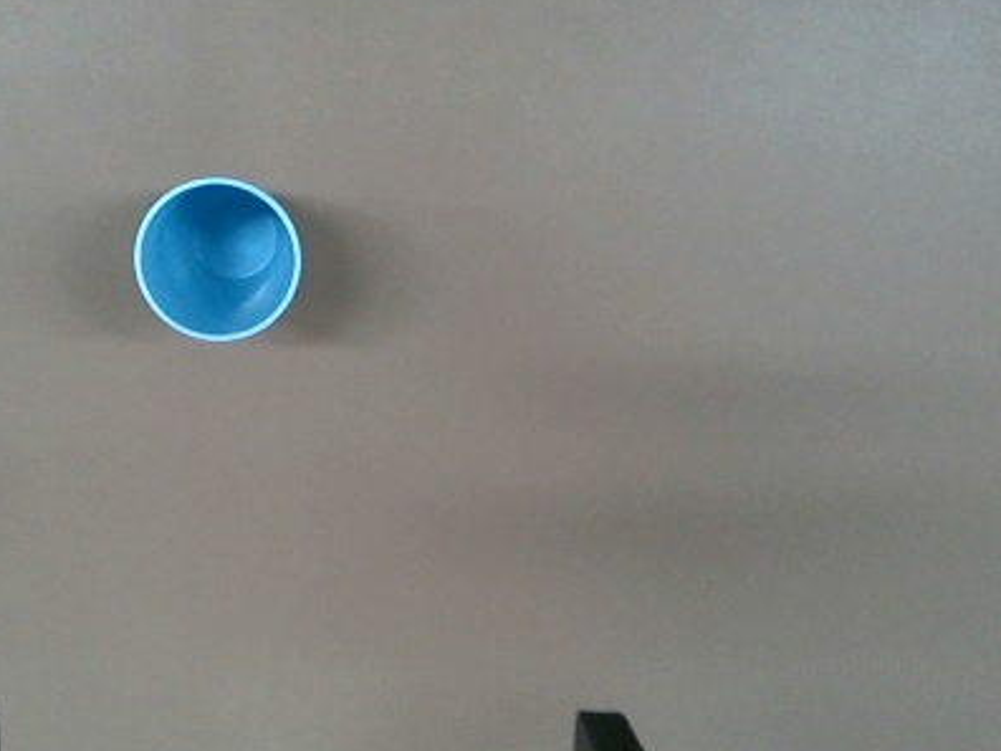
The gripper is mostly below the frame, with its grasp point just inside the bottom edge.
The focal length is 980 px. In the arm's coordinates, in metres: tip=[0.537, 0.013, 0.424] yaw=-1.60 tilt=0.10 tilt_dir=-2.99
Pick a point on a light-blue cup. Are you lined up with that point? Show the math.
Light-blue cup: at (216, 244)
Going straight down, the gripper lands at: (320, 320)
Error right in the image ≈ -0.059 m
Error up in the image ≈ 0.047 m
Image right, in the arm's axes = (cos(yaw), sin(yaw)) = (cos(-1.60), sin(-1.60)) = (-0.029, -1.000)
Image up, in the arm's axes = (-sin(yaw), cos(yaw)) = (1.000, -0.029)
Move = error right × image right + error up × image up = -0.059 × (-0.029, -1.000) + 0.047 × (1.000, -0.029) = (0.049, 0.058) m
Target = tip + move = (0.537, 0.013) + (0.049, 0.058) = (0.586, 0.071) m
Distance to move = √(0.049² + 0.058²) = 0.076 m
Lined up (within 0.02 m)? 0.076 ≥ 0.02, so no
